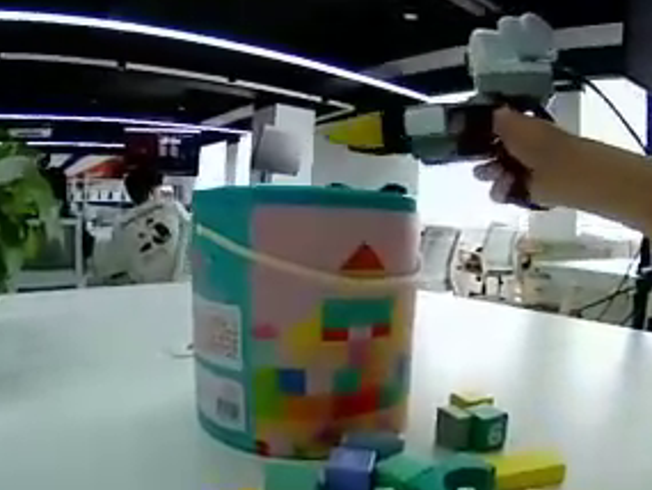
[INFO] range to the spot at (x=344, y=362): 0.34 meters
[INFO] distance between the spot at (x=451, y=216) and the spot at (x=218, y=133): 3.22 meters
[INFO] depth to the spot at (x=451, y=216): 5.25 meters
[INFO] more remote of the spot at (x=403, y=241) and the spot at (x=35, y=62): the spot at (x=35, y=62)
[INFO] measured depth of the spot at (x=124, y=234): 2.68 meters
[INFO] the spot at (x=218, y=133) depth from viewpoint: 6.24 meters
